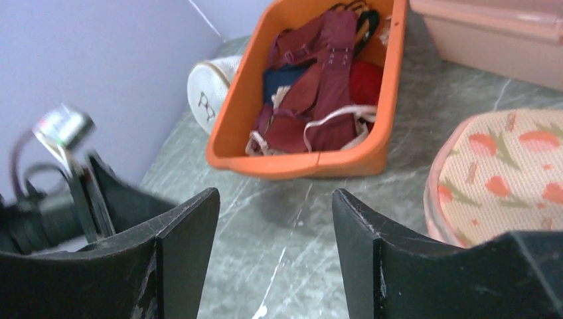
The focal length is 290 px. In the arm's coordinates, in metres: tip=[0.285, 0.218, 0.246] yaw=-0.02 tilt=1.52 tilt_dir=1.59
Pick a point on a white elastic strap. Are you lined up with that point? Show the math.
White elastic strap: at (362, 111)
Spot straight below the gripper: (402, 284)
Gap right in the picture ≈ 0.020 m, ignoring height (the point only appears left of the landing spot because of the viewpoint)
Gap up in the picture ≈ 0.168 m
Picture right, in the arm's axes = (cos(yaw), sin(yaw)) = (cos(-0.02), sin(-0.02)) = (1.000, -0.020)
Picture up, in the arm's axes = (-sin(yaw), cos(yaw)) = (0.020, 1.000)
Move = gap right · picture right + gap up · picture up = 0.020 · (1.000, -0.020) + 0.168 · (0.020, 1.000) = (0.023, 0.168) m
Target = tip + move = (0.285, 0.218) + (0.023, 0.168) = (0.308, 0.386) m
Distance to move = √(0.023² + 0.168²) = 0.170 m
Lined up (within 0.02 m)? 0.170 ≥ 0.02, so no
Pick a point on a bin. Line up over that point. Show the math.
Bin: at (360, 161)
Spot straight below the gripper: (402, 284)
Gap right in the picture ≈ 0.009 m, ignoring height (the point only appears left of the landing spot because of the viewpoint)
Gap up in the picture ≈ 0.096 m
Picture right, in the arm's axes = (cos(yaw), sin(yaw)) = (cos(-0.02), sin(-0.02)) = (1.000, -0.020)
Picture up, in the arm's axes = (-sin(yaw), cos(yaw)) = (0.020, 1.000)
Move = gap right · picture right + gap up · picture up = 0.009 · (1.000, -0.020) + 0.096 · (0.020, 1.000) = (0.011, 0.096) m
Target = tip + move = (0.285, 0.218) + (0.011, 0.096) = (0.296, 0.314) m
Distance to move = √(0.011² + 0.096²) = 0.097 m
Lined up before moving (within 0.02 m)? 0.097 ≥ 0.02, so no
